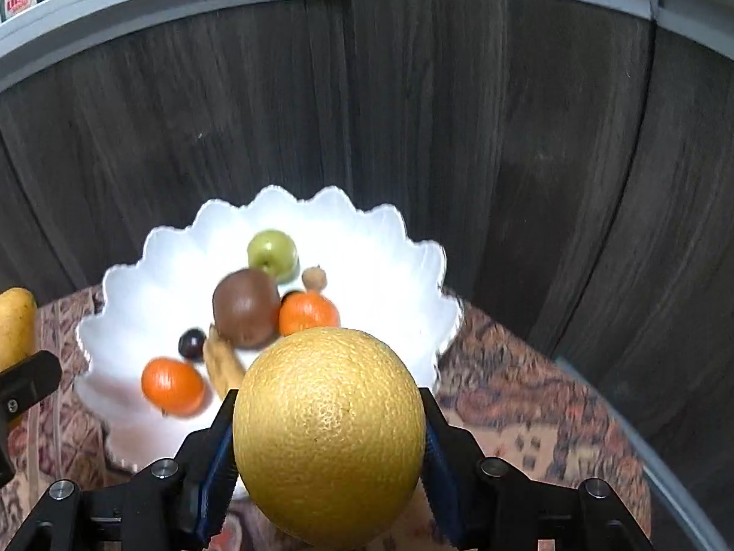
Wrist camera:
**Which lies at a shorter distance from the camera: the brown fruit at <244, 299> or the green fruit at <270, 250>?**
brown fruit

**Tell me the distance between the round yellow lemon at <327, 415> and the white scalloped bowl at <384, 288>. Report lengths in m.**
0.232

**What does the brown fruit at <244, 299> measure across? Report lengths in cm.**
5.2

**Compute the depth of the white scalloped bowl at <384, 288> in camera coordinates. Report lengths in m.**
0.302

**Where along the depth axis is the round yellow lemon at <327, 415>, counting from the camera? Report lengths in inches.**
3.0

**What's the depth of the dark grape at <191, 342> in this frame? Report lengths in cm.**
27.9

